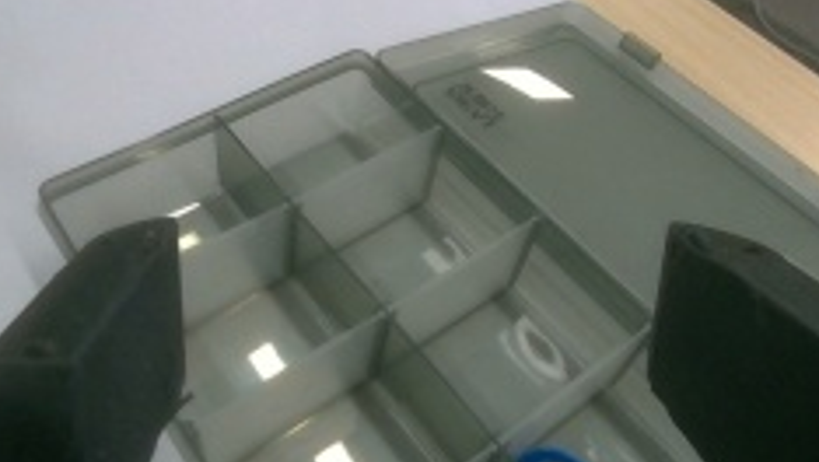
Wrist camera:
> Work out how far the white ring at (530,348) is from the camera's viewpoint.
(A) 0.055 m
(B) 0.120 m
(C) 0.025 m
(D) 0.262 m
D
